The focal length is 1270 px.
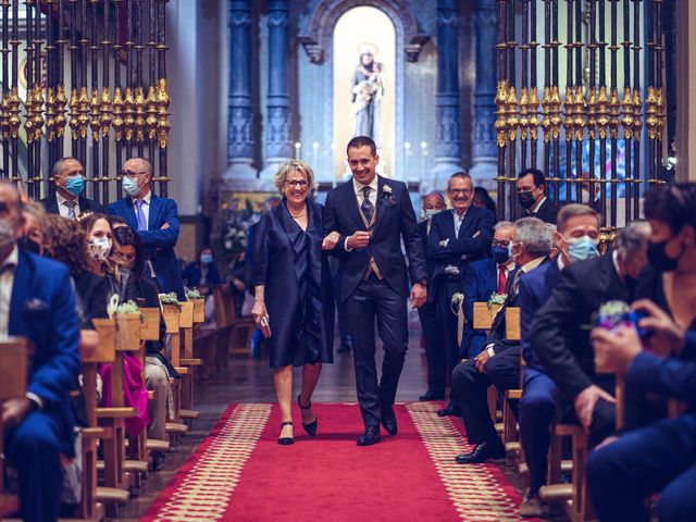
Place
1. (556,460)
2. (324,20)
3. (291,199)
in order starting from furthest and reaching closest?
(324,20), (291,199), (556,460)

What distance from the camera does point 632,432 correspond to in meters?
4.22

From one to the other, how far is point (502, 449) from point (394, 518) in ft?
5.59

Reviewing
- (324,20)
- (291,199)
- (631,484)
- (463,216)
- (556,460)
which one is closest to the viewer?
(631,484)

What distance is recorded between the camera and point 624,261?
200 inches

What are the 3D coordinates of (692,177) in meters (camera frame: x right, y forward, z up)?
(2.23, 8.23, 0.54)

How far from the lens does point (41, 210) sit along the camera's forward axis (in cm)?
511

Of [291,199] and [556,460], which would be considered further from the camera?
[291,199]

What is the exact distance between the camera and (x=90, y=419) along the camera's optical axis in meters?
5.30

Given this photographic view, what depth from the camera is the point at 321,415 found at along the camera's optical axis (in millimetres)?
9172

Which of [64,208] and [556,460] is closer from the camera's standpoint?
[556,460]

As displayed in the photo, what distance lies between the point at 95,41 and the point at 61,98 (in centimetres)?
51

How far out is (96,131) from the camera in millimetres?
9500

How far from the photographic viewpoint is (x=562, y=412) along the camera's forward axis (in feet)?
17.1

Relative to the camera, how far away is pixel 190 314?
7930mm

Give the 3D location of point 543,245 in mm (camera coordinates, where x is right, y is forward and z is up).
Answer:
(1050, 6824, 85)

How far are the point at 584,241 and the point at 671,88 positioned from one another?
25.4 feet

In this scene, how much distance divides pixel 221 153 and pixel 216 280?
173 inches

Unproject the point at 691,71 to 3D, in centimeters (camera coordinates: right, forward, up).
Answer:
(225, 834, 125)

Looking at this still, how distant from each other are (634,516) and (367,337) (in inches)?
152

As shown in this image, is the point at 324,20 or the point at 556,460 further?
the point at 324,20

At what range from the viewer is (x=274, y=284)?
7.96 metres

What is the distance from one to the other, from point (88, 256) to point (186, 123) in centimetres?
1151
